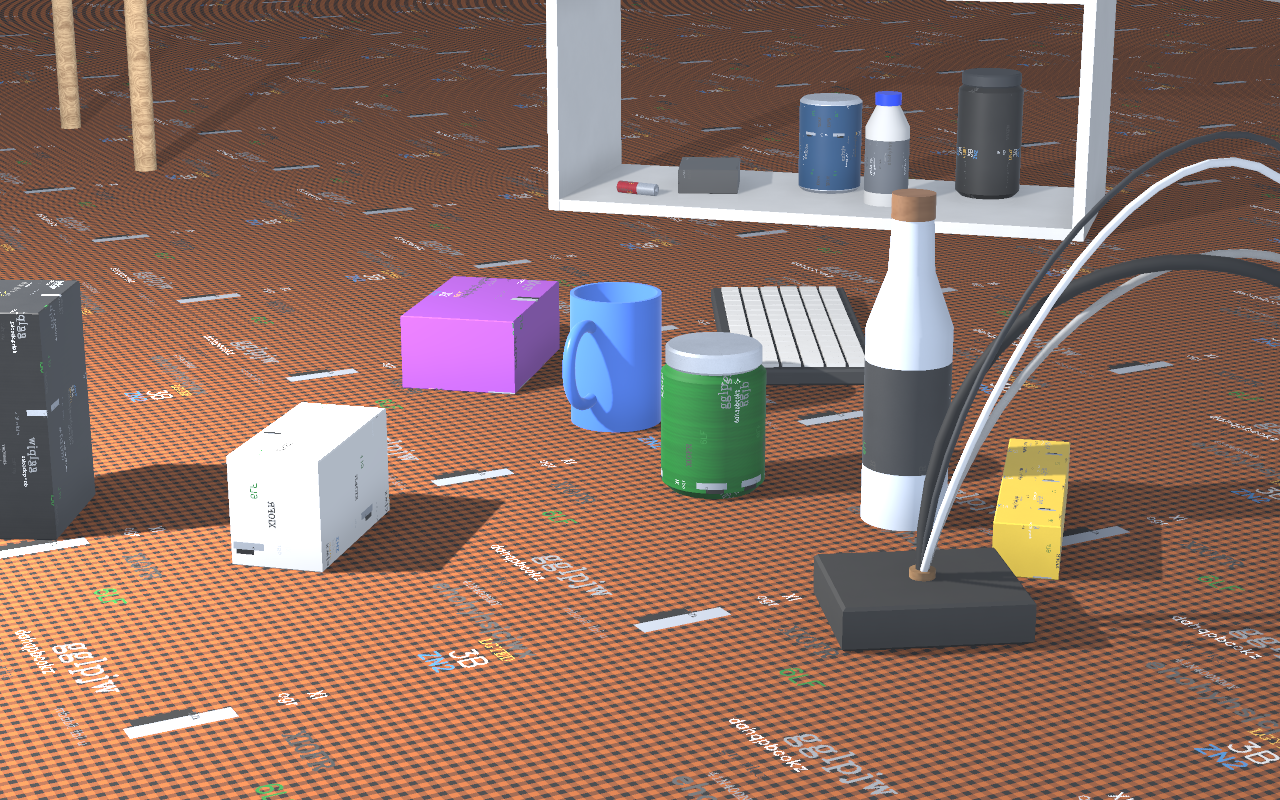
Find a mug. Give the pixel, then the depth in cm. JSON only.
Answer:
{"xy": [614, 356], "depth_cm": 172.8}

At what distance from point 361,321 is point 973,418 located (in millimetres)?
621

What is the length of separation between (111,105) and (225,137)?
1.218ft

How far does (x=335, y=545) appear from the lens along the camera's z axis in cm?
146.6

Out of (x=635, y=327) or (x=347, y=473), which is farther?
(x=635, y=327)

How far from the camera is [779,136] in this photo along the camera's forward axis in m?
3.088

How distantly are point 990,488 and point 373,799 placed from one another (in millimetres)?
634

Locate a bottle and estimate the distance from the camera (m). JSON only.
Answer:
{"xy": [905, 370], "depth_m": 1.491}

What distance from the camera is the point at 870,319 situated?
150.7cm

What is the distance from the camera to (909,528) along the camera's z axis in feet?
4.994

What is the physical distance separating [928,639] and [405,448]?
53.4cm

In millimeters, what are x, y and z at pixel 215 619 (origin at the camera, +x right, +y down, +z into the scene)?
(-263, 136, 1370)

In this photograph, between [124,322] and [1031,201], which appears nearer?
[124,322]

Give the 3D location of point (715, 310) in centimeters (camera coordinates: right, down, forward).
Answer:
(7.1, -8.4, 207.5)

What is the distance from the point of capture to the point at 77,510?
1555 mm

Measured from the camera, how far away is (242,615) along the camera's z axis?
4.514 ft

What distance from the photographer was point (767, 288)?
2.140 m

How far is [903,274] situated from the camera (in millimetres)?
1488

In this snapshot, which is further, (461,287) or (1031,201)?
(1031,201)
